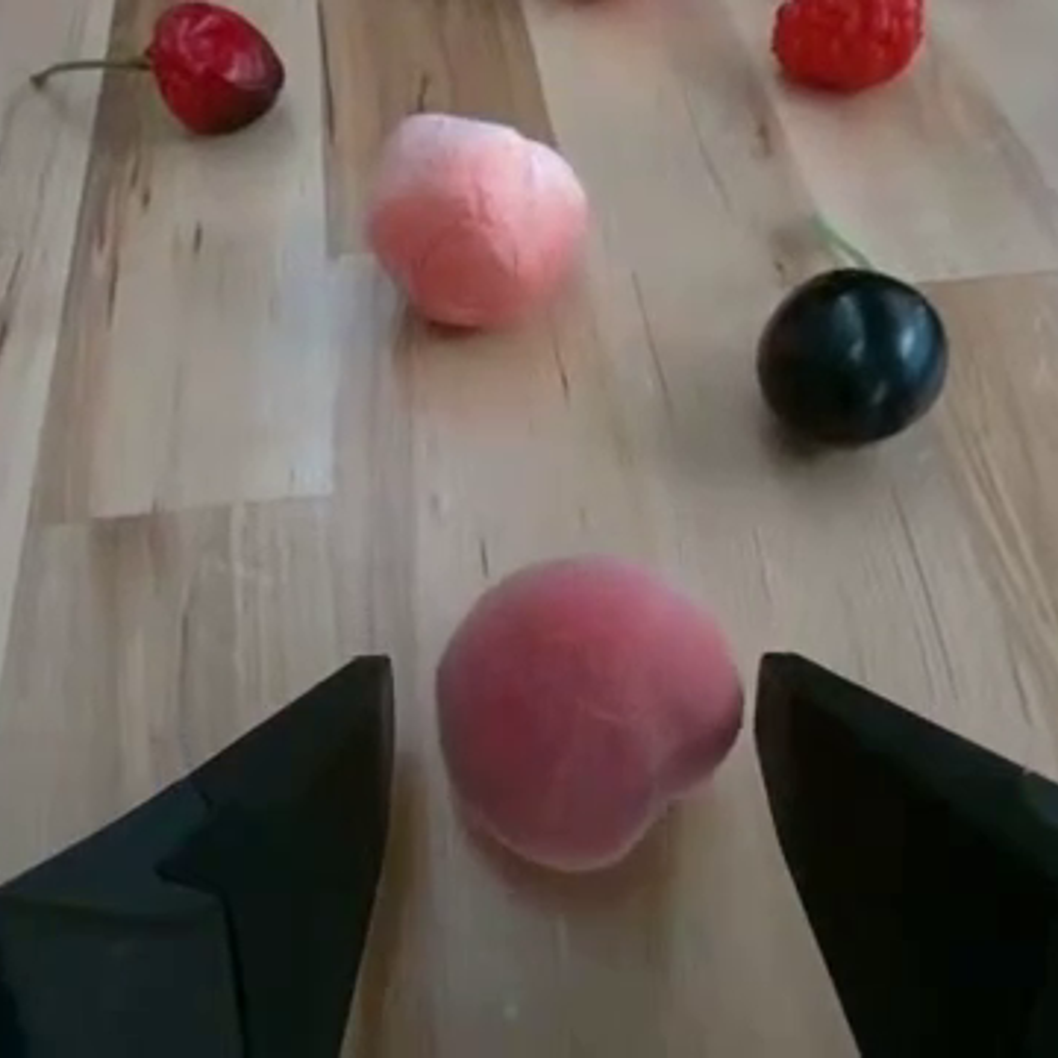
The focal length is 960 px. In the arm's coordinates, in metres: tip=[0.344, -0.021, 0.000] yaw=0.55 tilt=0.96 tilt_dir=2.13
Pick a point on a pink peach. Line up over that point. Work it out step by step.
Pink peach: pixel (589, 709)
Where the gripper would land: (589, 692)
Offset right in the image: about -0.001 m
Offset up in the image: about -0.007 m
Image right, in the arm's axes = (cos(yaw), sin(yaw)) = (cos(0.55), sin(0.55)) = (0.853, 0.523)
Image up, in the arm's axes = (-sin(yaw), cos(yaw)) = (-0.523, 0.853)
Move = offset right * image right + offset up * image up = -0.001 * (0.853, 0.523) + (-0.007) * (-0.523, 0.853) = (0.003, -0.006) m
Goal = tip + move = (0.344, -0.021) + (0.003, -0.006) = (0.347, -0.027) m
Length of the move = sqrt(0.003^2 + (-0.006)^2) = 0.007 m
Lined up before moving (within 0.02 m)? 0.007 < 0.02, so yes
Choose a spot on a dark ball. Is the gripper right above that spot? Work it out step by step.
Dark ball: pixel (853, 351)
Where the gripper would land: (589, 692)
Offset right in the image: about 0.037 m
Offset up in the image: about 0.045 m
Image right, in the arm's axes = (cos(yaw), sin(yaw)) = (cos(0.55), sin(0.55)) = (0.853, 0.523)
Image up, in the arm's axes = (-sin(yaw), cos(yaw)) = (-0.523, 0.853)
Move = offset right * image right + offset up * image up = 0.037 * (0.853, 0.523) + 0.045 * (-0.523, 0.853) = (0.008, 0.058) m
Goal = tip + move = (0.344, -0.021) + (0.008, 0.058) = (0.352, 0.037) m
Length of the move = sqrt(0.008^2 + 0.058^2) = 0.059 m
Lined up (within 0.02 m)? 0.059 >= 0.02, so no
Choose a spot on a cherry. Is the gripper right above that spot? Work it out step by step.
Cherry: pixel (213, 63)
Where the gripper would land: (589, 692)
Offset right in the image: about -0.062 m
Offset up in the image: about 0.118 m
Image right, in the arm's axes = (cos(yaw), sin(yaw)) = (cos(0.55), sin(0.55)) = (0.853, 0.523)
Image up, in the arm's axes = (-sin(yaw), cos(yaw)) = (-0.523, 0.853)
Move = offset right * image right + offset up * image up = -0.062 * (0.853, 0.523) + 0.118 * (-0.523, 0.853) = (-0.115, 0.068) m
Goal = tip + move = (0.344, -0.021) + (-0.115, 0.068) = (0.229, 0.047) m
Length of the move = sqrt((-0.115)^2 + 0.068^2) = 0.134 m
Lined up (within 0.02 m)? 0.134 >= 0.02, so no
